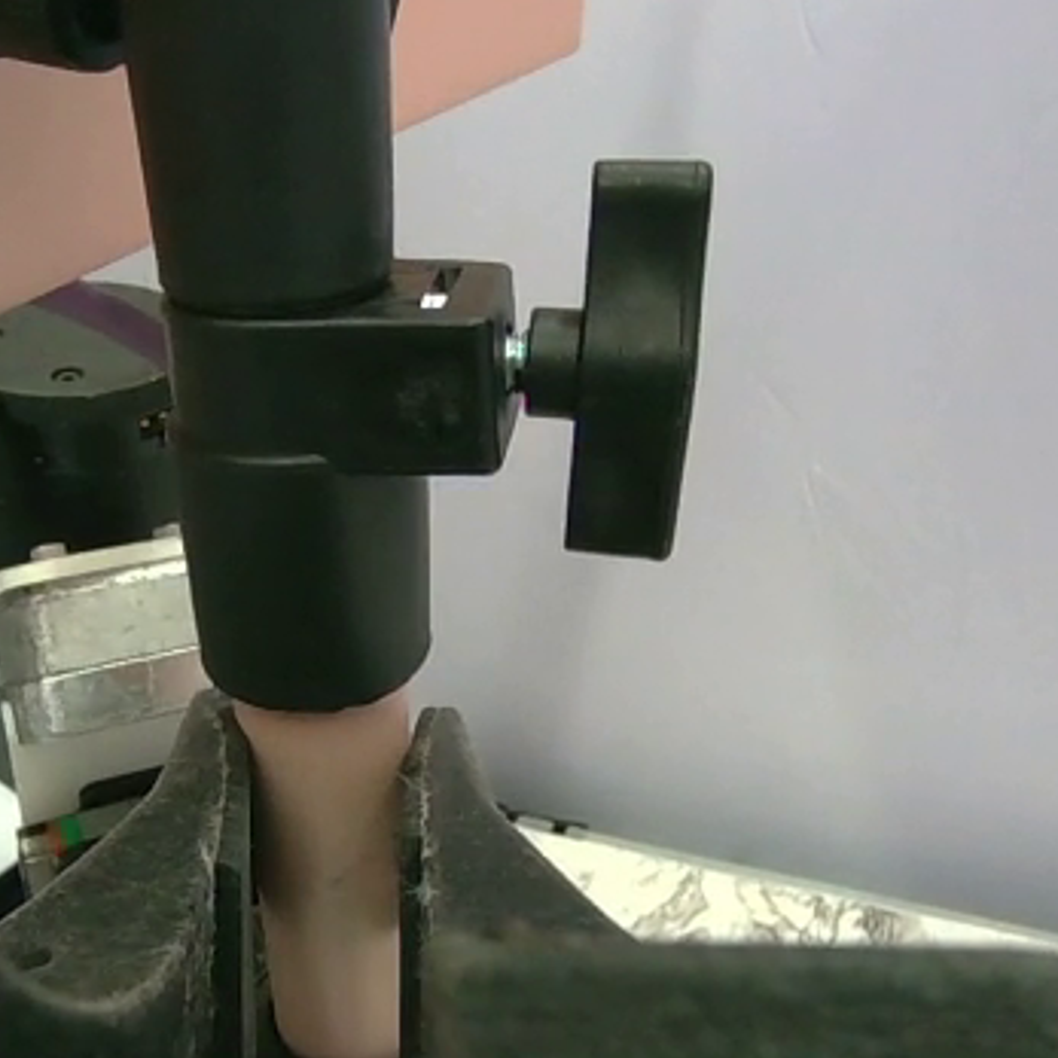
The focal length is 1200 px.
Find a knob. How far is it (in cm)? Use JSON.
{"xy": [611, 364], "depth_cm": 10.8}
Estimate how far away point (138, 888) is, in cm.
8.8
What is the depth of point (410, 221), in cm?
56.5
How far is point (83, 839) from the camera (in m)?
0.214
